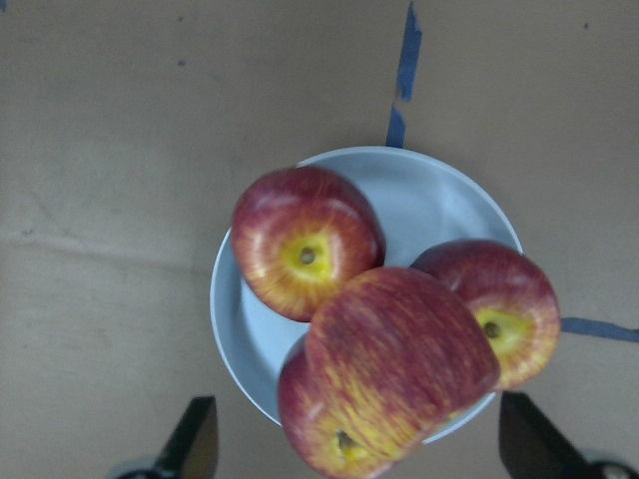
Q1. What's the camera's distance to the spot at [37, 434]? A rough figure will do. Don't use digits.
A1. Thirty-one centimetres.

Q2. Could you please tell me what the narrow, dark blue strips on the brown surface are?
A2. They look like pieces of blue tape.

Q3. which is nearer, the spot at [184, 170] or the pale streaked apple near [398, 349]
A3. The pale streaked apple near [398, 349].

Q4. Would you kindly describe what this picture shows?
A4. Four red and yellow apples are piled on a round, light blue dish on a brown surface, with the dark tips of a gripper at the bottom edge.

Q5. Estimate depth: the silver plate near [439, 190]. A rough figure will do. Don't use digits.
A5. Twenty-six centimetres.

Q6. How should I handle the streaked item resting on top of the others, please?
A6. Grip it gently and lift straight up.

